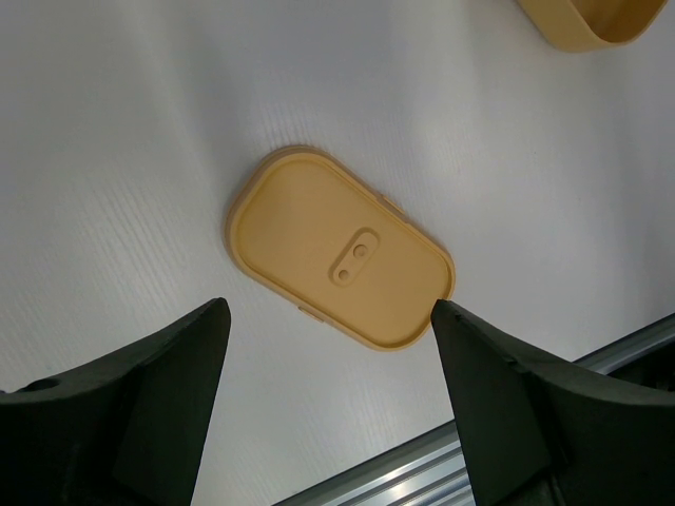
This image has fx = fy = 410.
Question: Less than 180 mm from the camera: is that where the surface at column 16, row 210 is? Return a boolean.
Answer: False

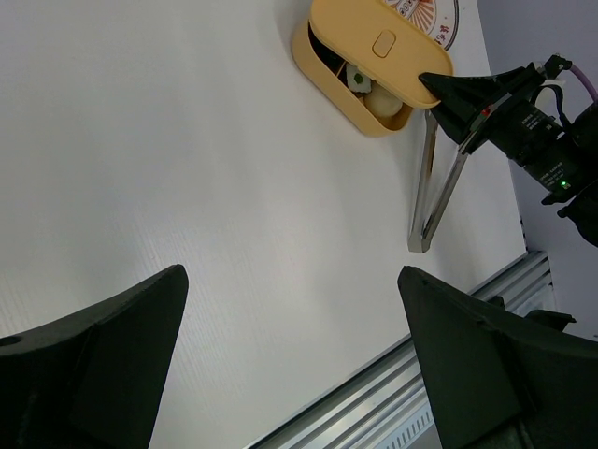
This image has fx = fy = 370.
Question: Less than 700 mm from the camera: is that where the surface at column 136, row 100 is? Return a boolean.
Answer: True

